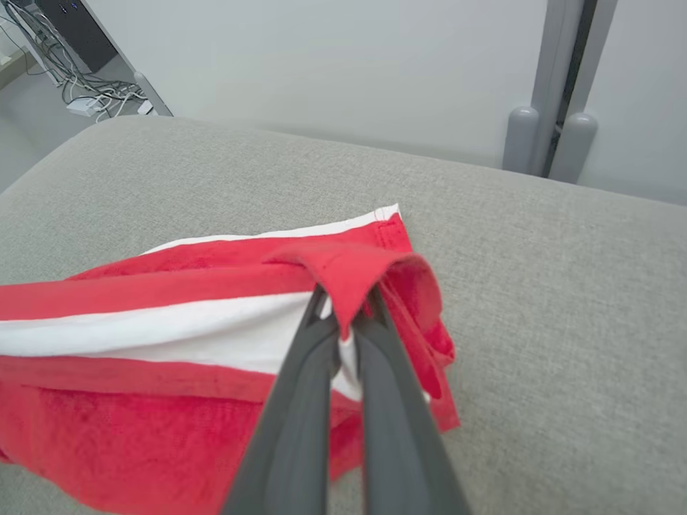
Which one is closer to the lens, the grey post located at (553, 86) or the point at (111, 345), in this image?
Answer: The point at (111, 345).
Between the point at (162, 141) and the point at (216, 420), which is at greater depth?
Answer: The point at (162, 141).
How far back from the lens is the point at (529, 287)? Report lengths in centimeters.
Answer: Approx. 20.0 centimeters.
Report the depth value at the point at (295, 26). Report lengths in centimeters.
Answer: Approx. 55.7 centimeters.
